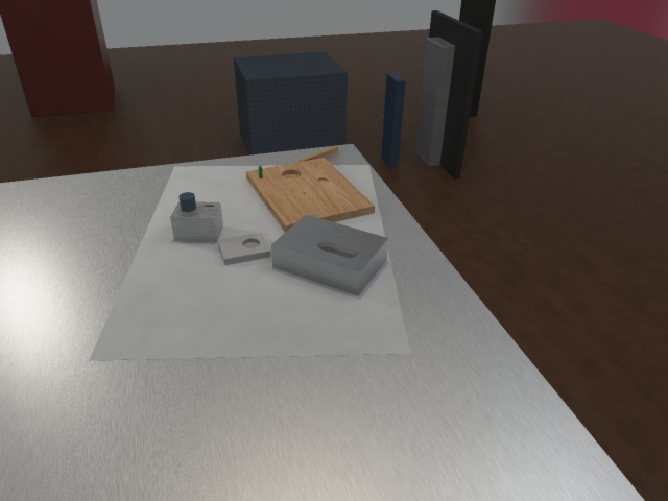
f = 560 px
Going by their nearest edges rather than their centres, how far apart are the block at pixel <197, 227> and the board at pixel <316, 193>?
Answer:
3.3 inches.
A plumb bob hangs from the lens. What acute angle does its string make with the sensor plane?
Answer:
34°.
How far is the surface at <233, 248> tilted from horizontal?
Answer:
0°.
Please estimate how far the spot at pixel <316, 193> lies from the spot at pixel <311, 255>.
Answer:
8.8 inches.
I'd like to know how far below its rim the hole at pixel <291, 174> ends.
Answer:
0.4 inches.
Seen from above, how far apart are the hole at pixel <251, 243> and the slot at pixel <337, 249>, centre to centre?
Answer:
5.5 inches.
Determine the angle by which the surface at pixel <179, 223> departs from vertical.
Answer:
0°.
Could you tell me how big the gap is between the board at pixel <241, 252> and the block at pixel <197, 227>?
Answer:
0.4 inches.
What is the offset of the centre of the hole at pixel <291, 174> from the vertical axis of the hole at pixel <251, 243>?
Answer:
9.0 inches.
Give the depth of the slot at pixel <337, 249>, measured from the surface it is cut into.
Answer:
0.4 inches.
